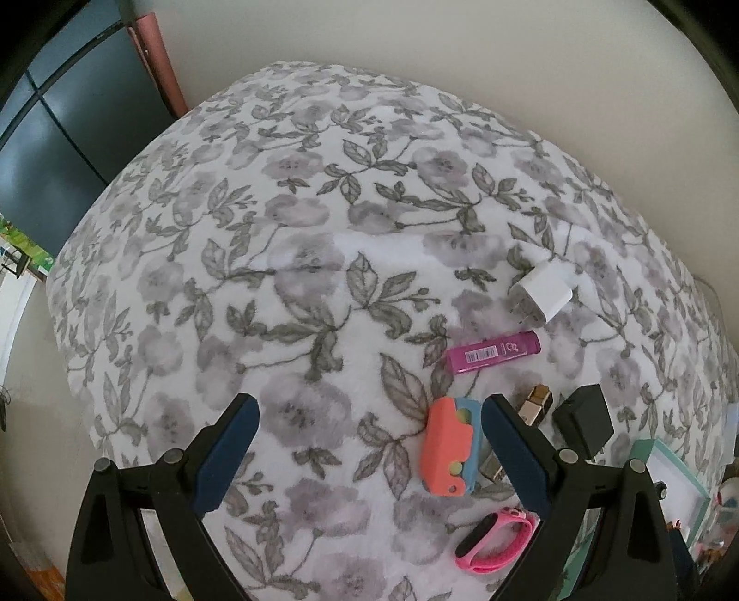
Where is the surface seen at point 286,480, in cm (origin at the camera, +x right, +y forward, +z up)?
(-6.3, 18.5, -12.3)

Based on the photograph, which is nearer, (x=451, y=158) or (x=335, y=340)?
(x=335, y=340)

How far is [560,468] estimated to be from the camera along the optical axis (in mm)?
61

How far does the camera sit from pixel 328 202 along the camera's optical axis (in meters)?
0.267

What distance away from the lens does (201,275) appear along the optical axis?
0.799 ft

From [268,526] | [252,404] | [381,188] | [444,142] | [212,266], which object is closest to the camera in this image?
[252,404]

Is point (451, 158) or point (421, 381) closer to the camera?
point (421, 381)

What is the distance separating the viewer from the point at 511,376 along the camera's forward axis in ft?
0.677

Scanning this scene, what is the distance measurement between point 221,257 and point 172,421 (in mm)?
162

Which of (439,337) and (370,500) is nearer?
(370,500)

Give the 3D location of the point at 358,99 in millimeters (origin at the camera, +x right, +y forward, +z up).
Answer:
(-16, 338, 332)

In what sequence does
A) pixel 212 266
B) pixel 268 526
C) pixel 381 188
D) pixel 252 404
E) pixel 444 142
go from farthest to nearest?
pixel 444 142
pixel 381 188
pixel 212 266
pixel 268 526
pixel 252 404

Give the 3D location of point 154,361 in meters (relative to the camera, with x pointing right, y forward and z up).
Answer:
(-0.207, 0.216, -0.042)

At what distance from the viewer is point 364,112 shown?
32.1 cm

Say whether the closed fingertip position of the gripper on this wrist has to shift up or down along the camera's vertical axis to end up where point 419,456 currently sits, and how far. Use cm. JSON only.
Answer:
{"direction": "down", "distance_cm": 6.8}

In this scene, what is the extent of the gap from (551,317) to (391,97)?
38.2 centimetres

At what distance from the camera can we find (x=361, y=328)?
22.2cm

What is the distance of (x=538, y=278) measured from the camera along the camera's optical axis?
20.6 centimetres

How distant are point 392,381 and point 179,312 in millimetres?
210

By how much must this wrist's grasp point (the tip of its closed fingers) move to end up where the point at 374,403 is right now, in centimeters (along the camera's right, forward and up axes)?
(0.5, 7.3, -2.9)

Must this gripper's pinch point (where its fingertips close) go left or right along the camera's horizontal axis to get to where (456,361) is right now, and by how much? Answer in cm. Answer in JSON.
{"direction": "right", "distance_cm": 6.6}

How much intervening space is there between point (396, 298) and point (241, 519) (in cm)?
22.7

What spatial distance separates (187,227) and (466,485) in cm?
36.8

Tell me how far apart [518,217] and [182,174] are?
1.427ft

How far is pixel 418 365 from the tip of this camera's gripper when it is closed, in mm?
90

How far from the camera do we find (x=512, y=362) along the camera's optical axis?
210 mm

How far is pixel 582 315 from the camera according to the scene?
0.215 m
